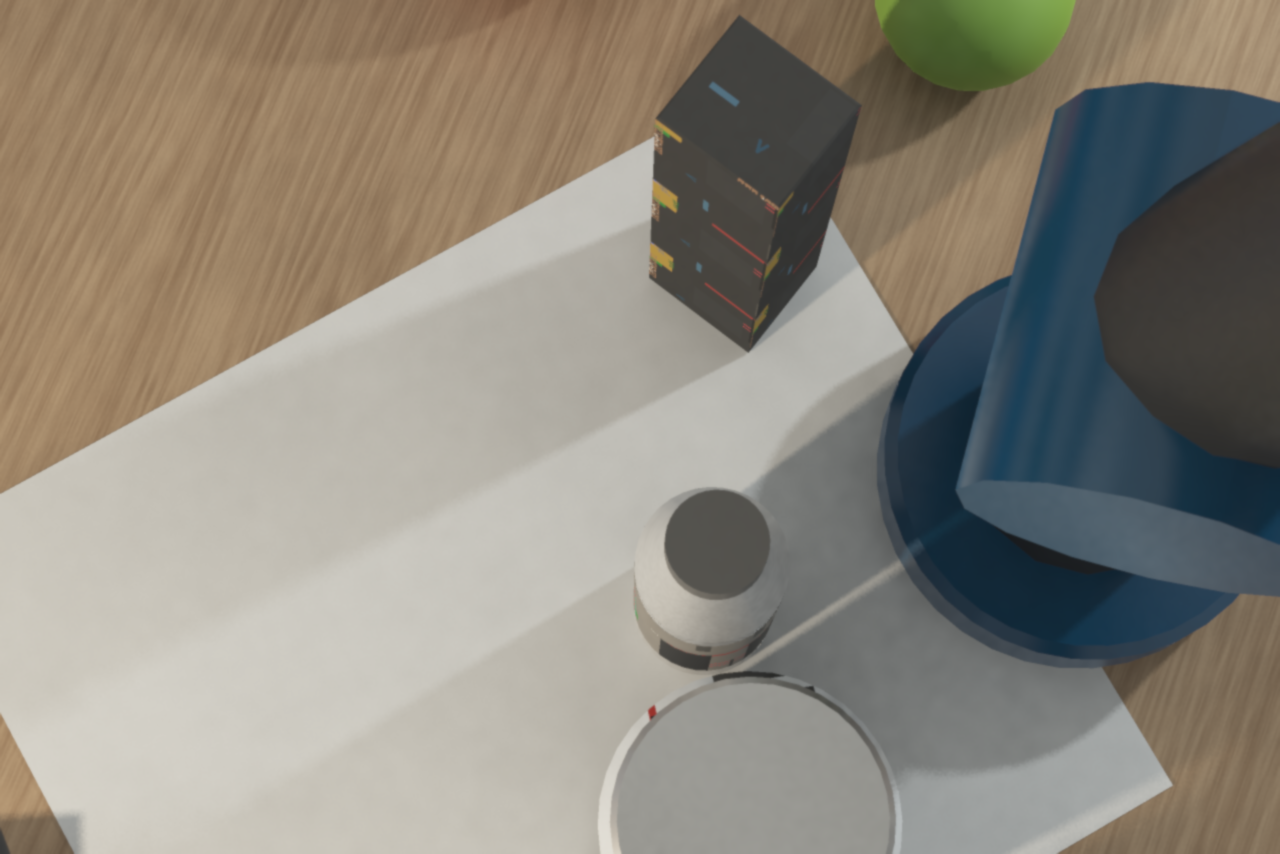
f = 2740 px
Is the distance from the camera to pixel [1116, 313] greater than the distance to pixel [680, 827]? Format: JSON -> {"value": false}
Distance, the box seen at [746, 181] to pixel [680, 827], in mm? No need to be exact. Format: JSON -> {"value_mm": 185}
Pixel [953, 606] is how far from pixel [1073, 624], in mm? No need to be exact. Format: JSON -> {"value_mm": 39}
Need the closer of the box seen at [746, 181] and pixel [953, 606] to the camera. Format: JSON -> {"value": "box seen at [746, 181]"}
Is pixel [1073, 624] further away from the camera than pixel [1087, 430]? Format: JSON -> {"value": true}
